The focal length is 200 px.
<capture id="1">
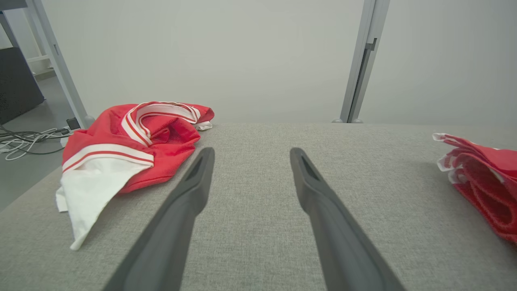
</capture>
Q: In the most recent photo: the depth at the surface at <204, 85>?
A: I'd estimate 26.3 inches.
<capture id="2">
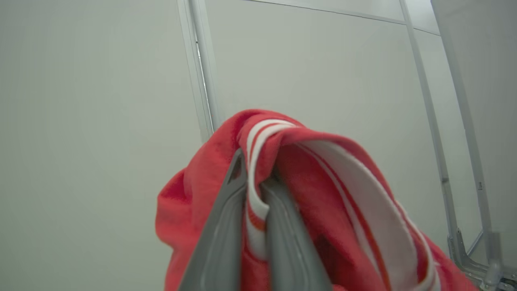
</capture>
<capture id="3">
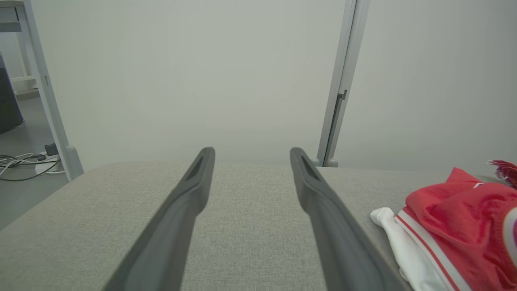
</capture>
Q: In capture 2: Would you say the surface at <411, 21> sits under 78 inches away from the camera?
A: yes
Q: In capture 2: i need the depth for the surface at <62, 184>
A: Maybe 13.8 inches.
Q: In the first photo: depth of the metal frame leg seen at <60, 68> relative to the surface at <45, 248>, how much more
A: The gap is 19.4 inches.
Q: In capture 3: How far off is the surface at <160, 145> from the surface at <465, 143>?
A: About 45.6 inches apart.
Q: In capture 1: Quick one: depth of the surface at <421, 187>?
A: It's about 9.1 inches away.
